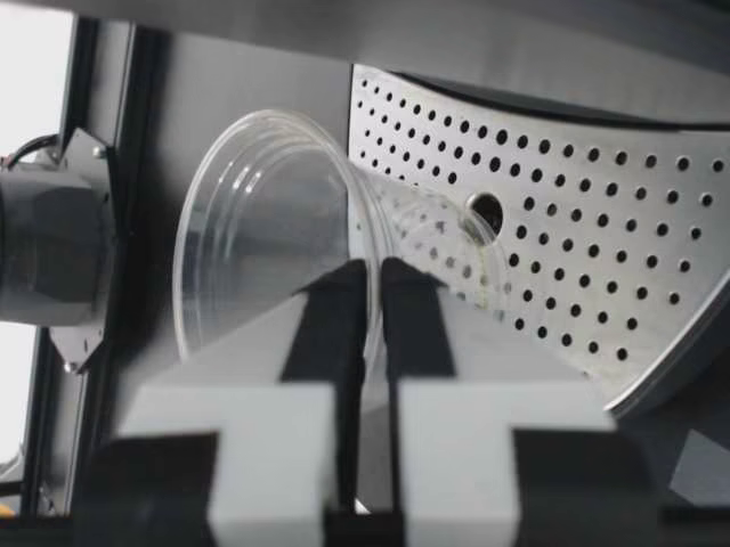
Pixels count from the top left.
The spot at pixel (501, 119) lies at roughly 231 mm from the camera.
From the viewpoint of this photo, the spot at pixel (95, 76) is 650 mm away.
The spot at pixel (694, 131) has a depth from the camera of 180 mm.
